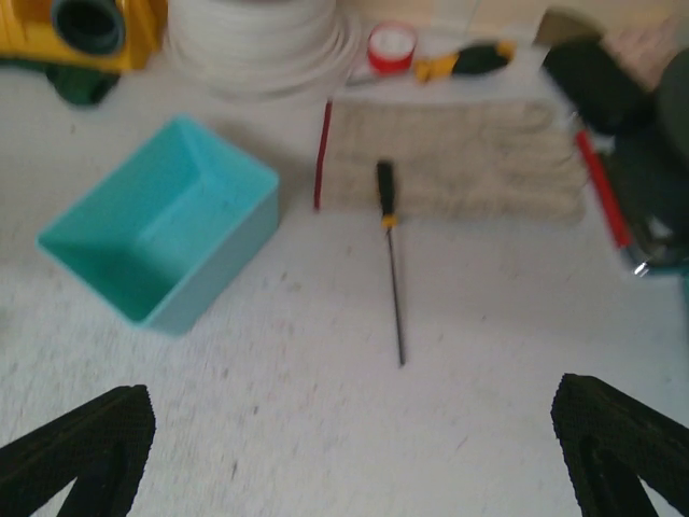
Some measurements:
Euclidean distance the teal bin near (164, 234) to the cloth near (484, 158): 11.6 in.
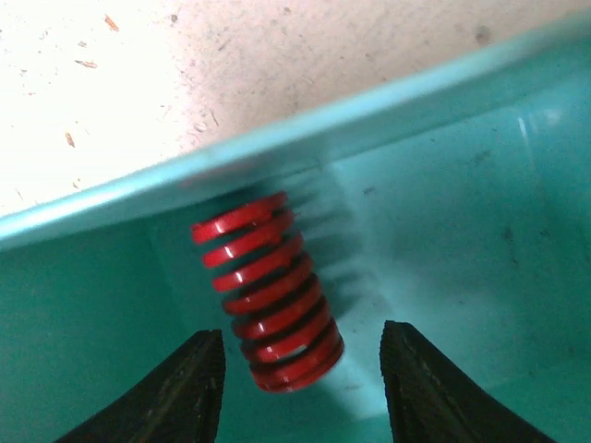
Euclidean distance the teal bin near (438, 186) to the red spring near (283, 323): 2.5 in.
